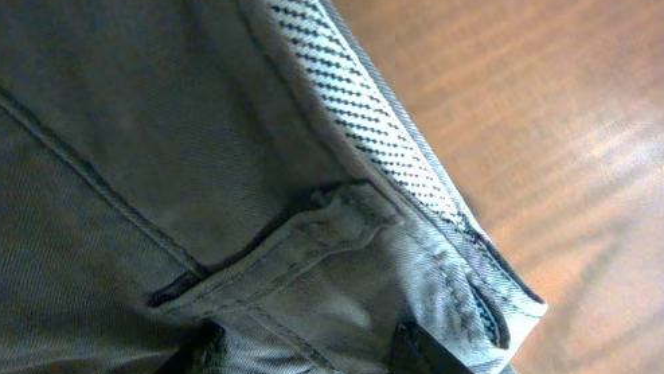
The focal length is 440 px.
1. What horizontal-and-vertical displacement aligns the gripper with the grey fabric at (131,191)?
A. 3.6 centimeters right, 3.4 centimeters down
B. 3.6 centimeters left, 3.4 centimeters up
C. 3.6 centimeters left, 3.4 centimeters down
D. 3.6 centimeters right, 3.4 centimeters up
B
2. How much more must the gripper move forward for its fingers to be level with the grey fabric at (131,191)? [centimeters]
0.8 centimeters
